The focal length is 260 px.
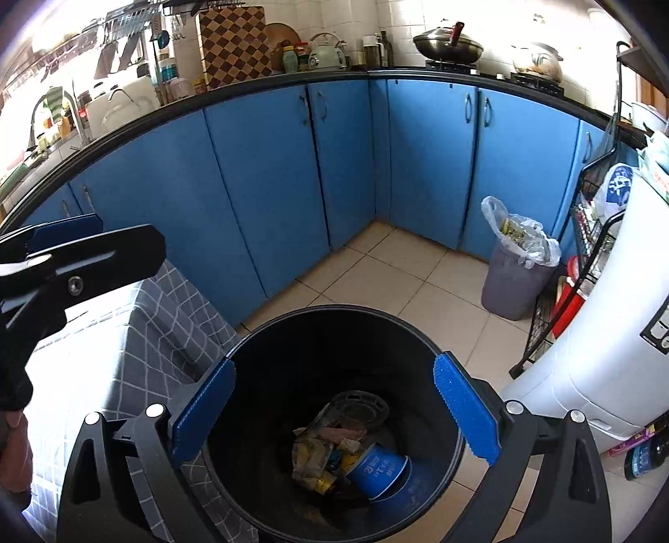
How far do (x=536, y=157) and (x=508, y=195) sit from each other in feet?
0.65

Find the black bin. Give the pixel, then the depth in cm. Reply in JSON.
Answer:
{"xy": [335, 418], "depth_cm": 37.4}

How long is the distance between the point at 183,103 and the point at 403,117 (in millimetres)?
801

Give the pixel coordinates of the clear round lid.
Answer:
(360, 407)

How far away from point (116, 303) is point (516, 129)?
42.11 inches

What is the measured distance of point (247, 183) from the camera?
681mm

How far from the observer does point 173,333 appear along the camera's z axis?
22.9 cm

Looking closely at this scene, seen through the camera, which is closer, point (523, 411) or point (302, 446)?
point (523, 411)

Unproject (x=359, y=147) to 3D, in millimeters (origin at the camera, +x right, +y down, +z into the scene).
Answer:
(105, -573, 970)

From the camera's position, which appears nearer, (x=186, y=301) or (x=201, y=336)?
(x=201, y=336)

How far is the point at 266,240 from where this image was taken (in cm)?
83.7

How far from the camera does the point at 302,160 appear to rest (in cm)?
79.5

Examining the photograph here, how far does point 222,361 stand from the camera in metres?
0.10

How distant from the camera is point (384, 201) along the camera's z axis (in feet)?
3.96

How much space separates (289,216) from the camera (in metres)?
0.87

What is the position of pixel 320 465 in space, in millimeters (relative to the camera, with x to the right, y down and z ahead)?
(-20, 260, 299)

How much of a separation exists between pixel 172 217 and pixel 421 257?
988 mm

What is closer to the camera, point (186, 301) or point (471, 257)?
point (186, 301)

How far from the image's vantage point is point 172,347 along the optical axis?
0.23 metres

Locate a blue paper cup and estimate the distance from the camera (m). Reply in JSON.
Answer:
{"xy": [376, 472], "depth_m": 0.267}
